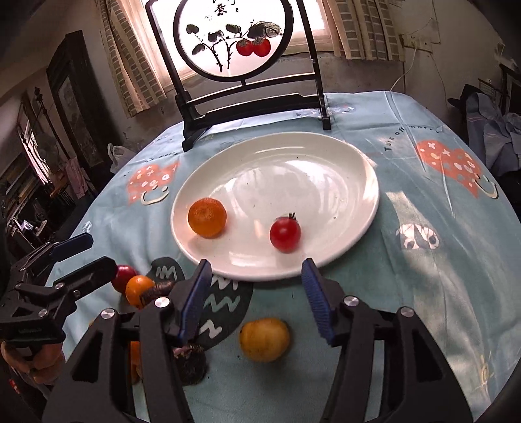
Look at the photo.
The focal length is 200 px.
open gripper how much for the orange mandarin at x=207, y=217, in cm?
Looks like 4.7 centimetres.

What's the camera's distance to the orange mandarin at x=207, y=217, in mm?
215 millimetres from the camera.

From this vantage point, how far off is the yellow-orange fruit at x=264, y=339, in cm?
Around 11.8 centimetres.

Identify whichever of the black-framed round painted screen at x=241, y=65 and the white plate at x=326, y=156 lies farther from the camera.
It's the black-framed round painted screen.

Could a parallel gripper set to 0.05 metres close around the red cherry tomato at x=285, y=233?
Yep

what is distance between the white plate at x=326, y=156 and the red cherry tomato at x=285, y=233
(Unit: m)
Best guess: 0.159 metres.

